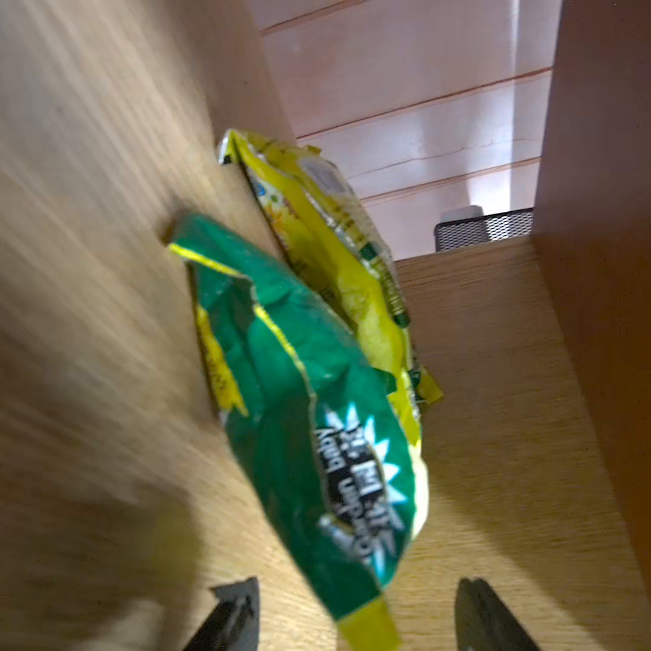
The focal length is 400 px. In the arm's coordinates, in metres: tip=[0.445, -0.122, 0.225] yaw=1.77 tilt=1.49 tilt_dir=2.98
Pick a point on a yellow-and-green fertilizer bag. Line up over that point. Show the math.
Yellow-and-green fertilizer bag: pixel (338, 255)
Where the gripper would land: (202, 608)
Offset right in the picture ≈ -0.022 m, ignoring height (the point only appears right of the landing spot because of the viewpoint)
Offset up in the picture ≈ 0.100 m
Picture right, in the arm's axes = (cos(yaw), sin(yaw)) = (cos(1.77), sin(1.77)) = (-0.198, 0.980)
Picture up, in the arm's axes = (-sin(yaw), cos(yaw)) = (-0.980, -0.198)
Move = offset right × picture right + offset up × picture up = -0.022 × (-0.198, 0.980) + 0.100 × (-0.980, -0.198) = (-0.094, -0.041) m
New position = tip + move = (0.445, -0.122) + (-0.094, -0.041) = (0.351, -0.163) m
Length of the move = √((-0.094)² + (-0.041)²) = 0.103 m
Lined up already (within 0.02 m)? 0.103 ≥ 0.02, so no
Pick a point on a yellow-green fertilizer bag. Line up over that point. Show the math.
Yellow-green fertilizer bag: pixel (338, 474)
Where the gripper would land: (202, 608)
Offset right in the picture ≈ -0.028 m, ignoring height (the point only appears right of the landing spot because of the viewpoint)
Offset up in the picture ≈ 0.015 m
Picture right, in the arm's axes = (cos(yaw), sin(yaw)) = (cos(1.77), sin(1.77)) = (-0.198, 0.980)
Picture up, in the arm's axes = (-sin(yaw), cos(yaw)) = (-0.980, -0.198)
Move = offset right × picture right + offset up × picture up = -0.028 × (-0.198, 0.980) + 0.015 × (-0.980, -0.198) = (-0.009, -0.030) m
New position = tip + move = (0.445, -0.122) + (-0.009, -0.030) = (0.436, -0.152) m
Length of the move = √((-0.009)² + (-0.030)²) = 0.031 m
Lined up already (within 0.02 m)? 0.031 ≥ 0.02, so no
